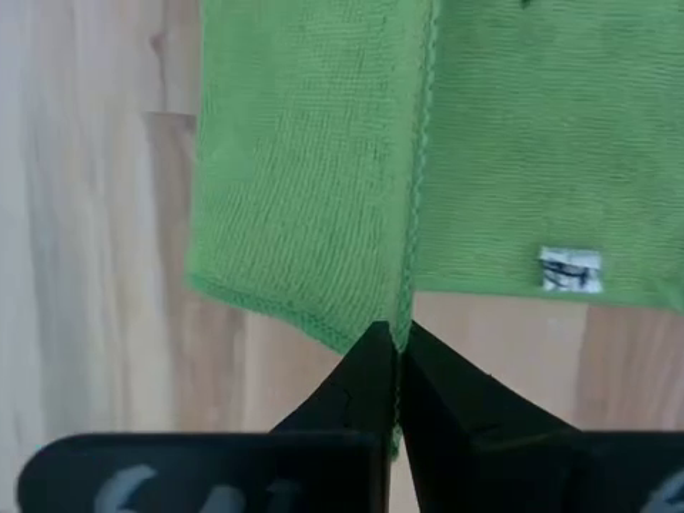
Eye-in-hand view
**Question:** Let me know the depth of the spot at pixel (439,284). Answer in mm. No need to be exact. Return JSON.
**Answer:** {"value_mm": 172}

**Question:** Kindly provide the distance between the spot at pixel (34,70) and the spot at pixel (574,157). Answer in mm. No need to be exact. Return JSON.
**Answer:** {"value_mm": 194}

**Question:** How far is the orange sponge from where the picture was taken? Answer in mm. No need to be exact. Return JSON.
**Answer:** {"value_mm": null}

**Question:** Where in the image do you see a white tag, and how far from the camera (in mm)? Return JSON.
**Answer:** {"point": [569, 268], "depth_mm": 167}

